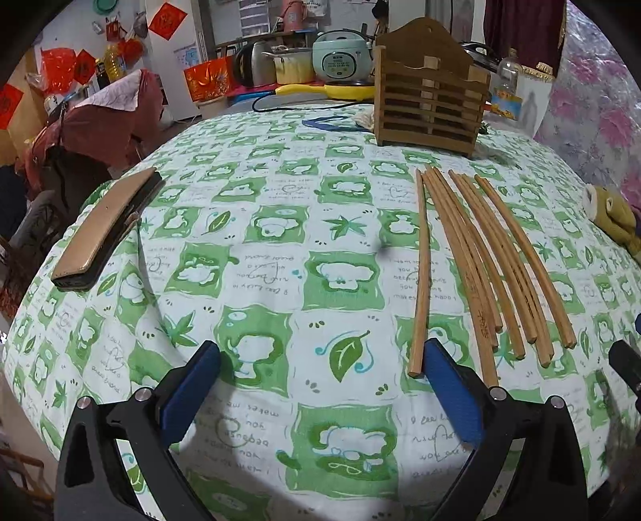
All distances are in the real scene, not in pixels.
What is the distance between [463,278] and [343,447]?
12.0cm

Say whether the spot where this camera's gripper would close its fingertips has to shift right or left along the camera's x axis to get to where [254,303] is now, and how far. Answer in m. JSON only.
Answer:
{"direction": "left", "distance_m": 0.037}

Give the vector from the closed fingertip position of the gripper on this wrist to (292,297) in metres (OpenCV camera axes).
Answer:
(-0.016, -0.021, 0.004)

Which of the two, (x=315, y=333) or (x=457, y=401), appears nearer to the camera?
(x=457, y=401)

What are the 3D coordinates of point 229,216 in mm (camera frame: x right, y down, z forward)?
(-74, -45, 186)

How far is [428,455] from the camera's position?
0.252ft

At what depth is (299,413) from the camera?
0.304 ft

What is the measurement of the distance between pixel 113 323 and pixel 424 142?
37.6 centimetres

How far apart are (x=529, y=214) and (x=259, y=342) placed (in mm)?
284

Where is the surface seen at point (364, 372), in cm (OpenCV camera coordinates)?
(2.0, 4.6, 10.6)

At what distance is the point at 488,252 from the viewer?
0.151 meters

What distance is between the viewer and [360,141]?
289 mm

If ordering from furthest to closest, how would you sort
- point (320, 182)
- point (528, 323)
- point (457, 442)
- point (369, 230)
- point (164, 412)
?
point (320, 182) > point (369, 230) > point (528, 323) > point (457, 442) > point (164, 412)

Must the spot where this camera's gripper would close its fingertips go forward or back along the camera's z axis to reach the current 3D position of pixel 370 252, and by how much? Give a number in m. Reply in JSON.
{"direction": "forward", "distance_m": 0.026}

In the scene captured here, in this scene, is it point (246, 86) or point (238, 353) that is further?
point (246, 86)

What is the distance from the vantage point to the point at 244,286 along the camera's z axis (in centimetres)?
14.0

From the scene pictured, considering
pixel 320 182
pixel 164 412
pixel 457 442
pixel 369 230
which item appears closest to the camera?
pixel 164 412

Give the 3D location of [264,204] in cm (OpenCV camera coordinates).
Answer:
(-4.7, -5.6, 19.4)

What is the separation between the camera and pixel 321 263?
0.151 meters

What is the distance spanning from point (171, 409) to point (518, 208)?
1.036 feet

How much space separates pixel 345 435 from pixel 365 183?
198mm

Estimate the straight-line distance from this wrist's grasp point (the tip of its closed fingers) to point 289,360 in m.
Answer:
0.026

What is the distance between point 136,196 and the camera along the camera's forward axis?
19.6 centimetres

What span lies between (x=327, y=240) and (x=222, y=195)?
0.115 m

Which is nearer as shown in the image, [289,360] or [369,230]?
[289,360]

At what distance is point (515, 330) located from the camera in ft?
0.365

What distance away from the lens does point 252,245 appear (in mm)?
163
